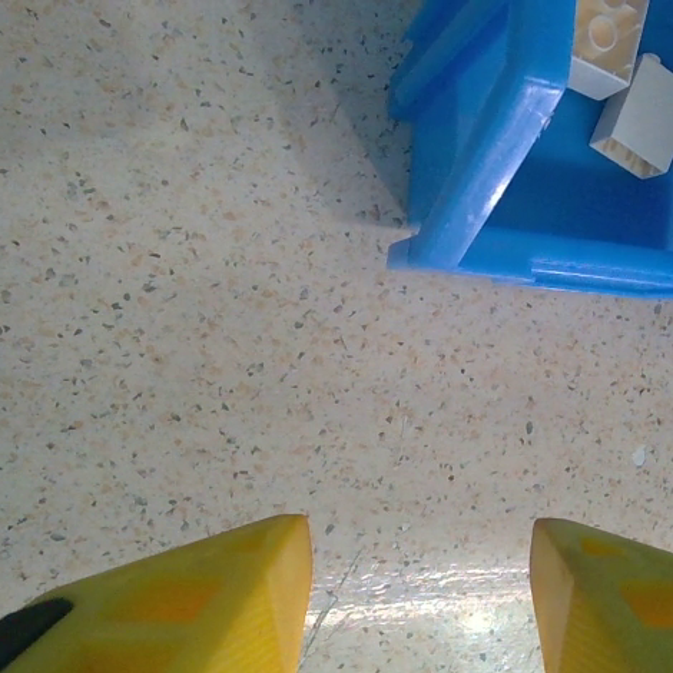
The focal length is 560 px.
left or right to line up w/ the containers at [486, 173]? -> Right
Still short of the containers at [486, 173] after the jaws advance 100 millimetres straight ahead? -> No
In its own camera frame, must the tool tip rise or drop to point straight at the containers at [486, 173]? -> Up
